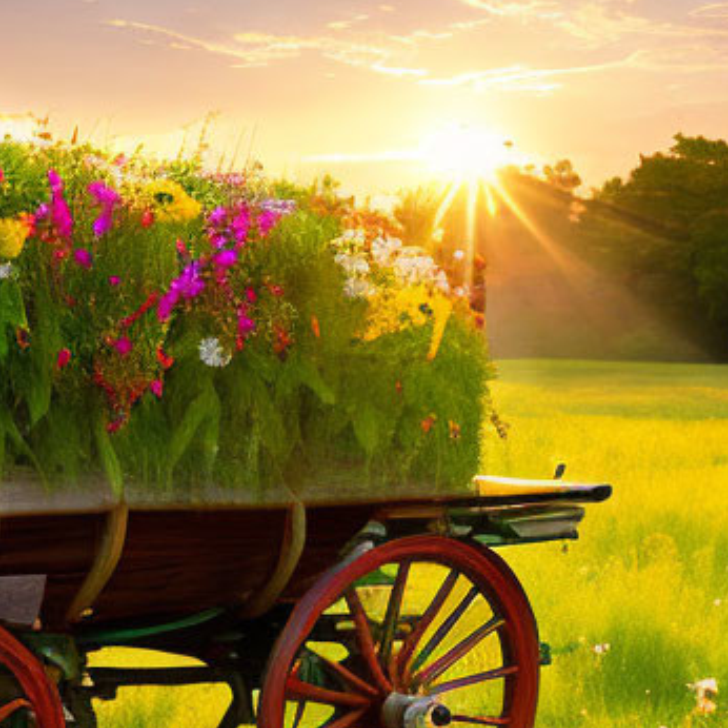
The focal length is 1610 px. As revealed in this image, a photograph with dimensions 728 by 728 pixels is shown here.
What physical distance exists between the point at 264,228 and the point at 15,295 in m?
0.80

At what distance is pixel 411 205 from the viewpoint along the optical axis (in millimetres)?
4666

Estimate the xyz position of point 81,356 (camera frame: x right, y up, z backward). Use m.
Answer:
(-0.66, 0.02, -3.72)

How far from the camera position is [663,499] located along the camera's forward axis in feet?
35.8

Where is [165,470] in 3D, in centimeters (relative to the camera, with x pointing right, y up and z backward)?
(-49, -26, -390)

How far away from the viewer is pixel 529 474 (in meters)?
12.6

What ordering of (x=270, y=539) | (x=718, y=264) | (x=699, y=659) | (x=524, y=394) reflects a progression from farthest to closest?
(x=718, y=264)
(x=524, y=394)
(x=699, y=659)
(x=270, y=539)

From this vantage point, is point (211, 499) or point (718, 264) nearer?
point (211, 499)

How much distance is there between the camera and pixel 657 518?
1017 cm

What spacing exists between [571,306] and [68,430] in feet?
229

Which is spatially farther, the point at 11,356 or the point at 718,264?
the point at 718,264

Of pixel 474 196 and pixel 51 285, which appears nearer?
pixel 51 285

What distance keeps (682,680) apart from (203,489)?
310 centimetres

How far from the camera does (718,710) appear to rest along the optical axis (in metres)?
5.98

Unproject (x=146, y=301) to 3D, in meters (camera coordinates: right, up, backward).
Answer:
(-0.50, 0.14, -3.74)

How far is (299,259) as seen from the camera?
163 inches

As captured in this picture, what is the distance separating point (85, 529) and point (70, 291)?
2.15ft

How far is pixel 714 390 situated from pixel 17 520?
3098 cm

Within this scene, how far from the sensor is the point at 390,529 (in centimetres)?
485

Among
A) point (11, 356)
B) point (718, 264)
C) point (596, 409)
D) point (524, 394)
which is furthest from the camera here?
point (718, 264)

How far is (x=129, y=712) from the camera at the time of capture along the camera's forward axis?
6315 millimetres

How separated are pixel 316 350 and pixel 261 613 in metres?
0.95

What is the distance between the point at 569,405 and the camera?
27424 millimetres
